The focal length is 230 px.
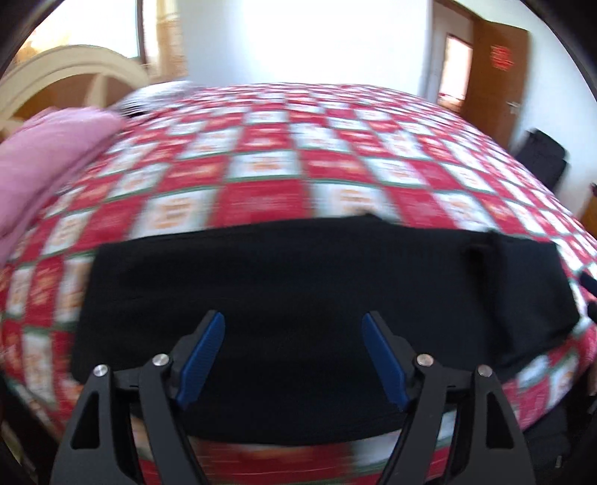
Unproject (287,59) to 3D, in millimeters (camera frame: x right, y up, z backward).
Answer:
(-40, 1811, -1542)

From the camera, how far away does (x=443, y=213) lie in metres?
0.234

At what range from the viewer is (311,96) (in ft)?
2.170

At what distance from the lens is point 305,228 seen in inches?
6.90

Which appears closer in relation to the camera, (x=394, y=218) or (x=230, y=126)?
(x=394, y=218)

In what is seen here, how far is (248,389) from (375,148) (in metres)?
0.401

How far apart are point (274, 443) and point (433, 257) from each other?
0.594 ft

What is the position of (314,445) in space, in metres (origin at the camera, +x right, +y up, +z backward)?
(0.014, -0.112, -0.099)

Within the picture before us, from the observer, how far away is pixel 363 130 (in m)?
0.430

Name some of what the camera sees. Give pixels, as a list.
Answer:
- brown door [496,75]
- dark bag [541,157]

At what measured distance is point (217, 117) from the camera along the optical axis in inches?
18.51

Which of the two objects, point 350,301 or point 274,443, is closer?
point 274,443

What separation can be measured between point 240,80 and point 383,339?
236.8 cm

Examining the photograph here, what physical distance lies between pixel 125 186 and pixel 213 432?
329mm

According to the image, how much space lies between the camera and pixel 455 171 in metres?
0.317

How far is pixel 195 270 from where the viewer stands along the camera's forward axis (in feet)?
0.495

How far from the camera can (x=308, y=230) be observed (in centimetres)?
17.4

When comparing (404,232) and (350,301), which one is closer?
(350,301)
